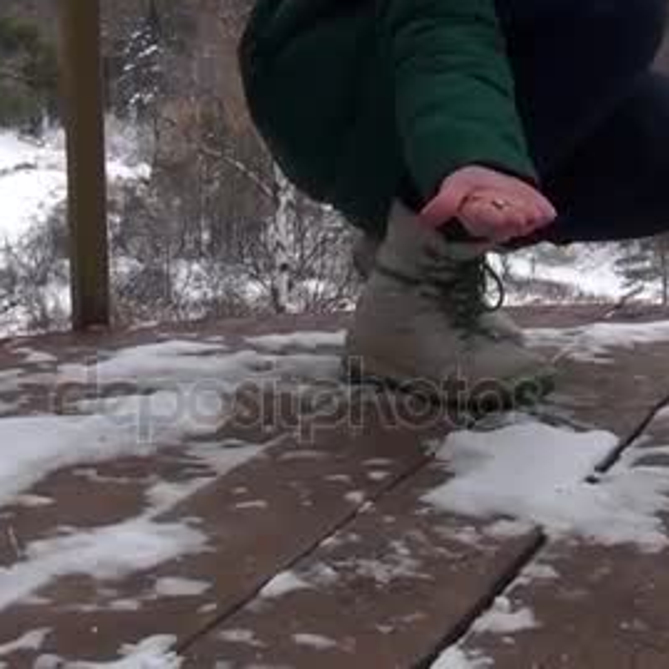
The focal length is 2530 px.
How far does the hiking boot near 436,324 lie from the point of view of this shot? In m, please.
3.00 meters
Report the point-to-point distance between the blue jeans near 613,100 and the hiking boot near 436,324. In m, please.
0.34 meters
